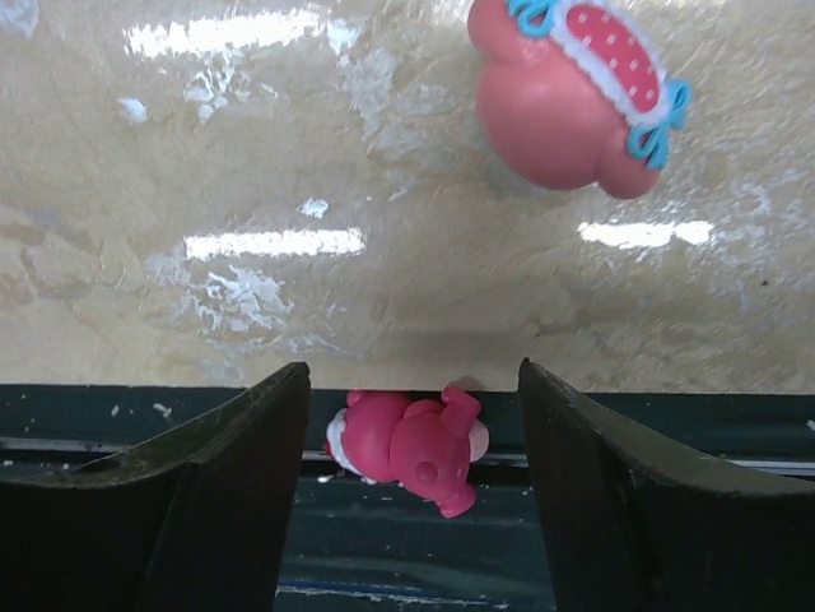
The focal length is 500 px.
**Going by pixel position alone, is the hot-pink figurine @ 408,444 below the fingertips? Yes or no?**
yes

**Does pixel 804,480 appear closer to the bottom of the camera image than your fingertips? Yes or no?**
yes

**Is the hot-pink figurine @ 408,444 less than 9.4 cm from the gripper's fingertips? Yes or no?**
yes

